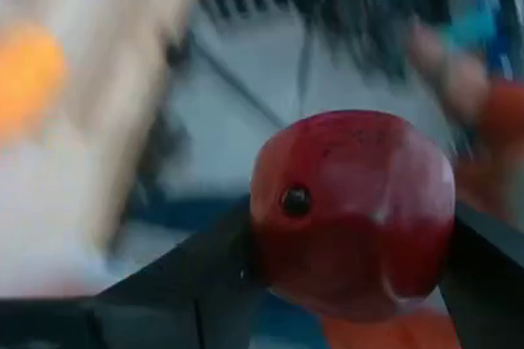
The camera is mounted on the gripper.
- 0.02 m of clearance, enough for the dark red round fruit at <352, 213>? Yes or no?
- no
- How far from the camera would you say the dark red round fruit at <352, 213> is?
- about 0.075 m
